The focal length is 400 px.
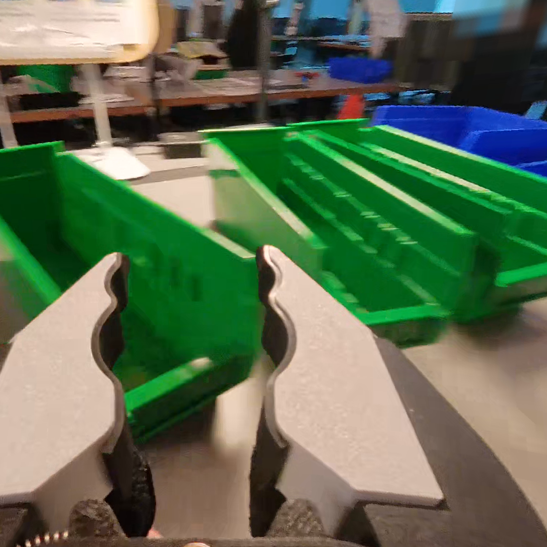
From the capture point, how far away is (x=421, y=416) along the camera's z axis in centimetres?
8.0

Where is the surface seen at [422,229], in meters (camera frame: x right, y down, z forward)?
(0.097, -0.029, 0.309)

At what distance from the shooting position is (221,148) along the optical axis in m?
0.396

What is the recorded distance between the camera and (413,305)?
318 mm

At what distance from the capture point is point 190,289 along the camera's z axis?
0.842ft

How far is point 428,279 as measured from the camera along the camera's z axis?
1.010ft

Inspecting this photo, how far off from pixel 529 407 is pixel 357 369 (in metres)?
0.271

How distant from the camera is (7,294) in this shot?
318mm

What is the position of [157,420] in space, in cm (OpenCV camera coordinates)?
(-6.3, 7.8, 20.2)

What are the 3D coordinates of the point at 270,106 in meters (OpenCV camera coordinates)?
(-0.052, -0.885, 2.253)

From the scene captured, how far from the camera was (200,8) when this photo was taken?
3.540m

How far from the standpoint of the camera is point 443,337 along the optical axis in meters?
0.358

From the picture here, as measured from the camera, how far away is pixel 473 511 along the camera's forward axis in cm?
6.5

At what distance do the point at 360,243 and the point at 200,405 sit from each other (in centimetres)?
20.3

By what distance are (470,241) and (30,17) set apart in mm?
612

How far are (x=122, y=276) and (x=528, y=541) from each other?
10.2cm
